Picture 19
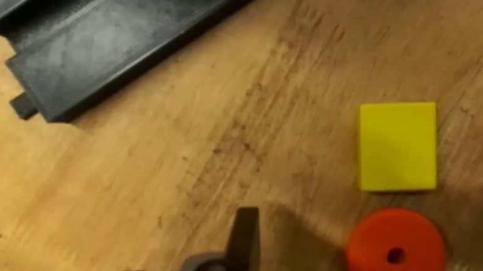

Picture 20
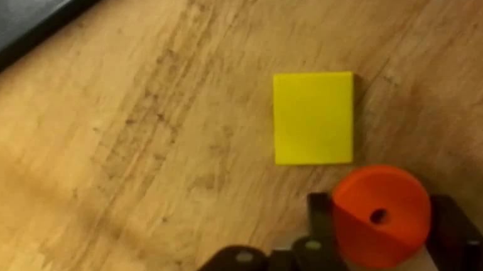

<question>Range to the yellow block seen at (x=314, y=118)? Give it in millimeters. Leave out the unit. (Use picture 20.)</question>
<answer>159</answer>
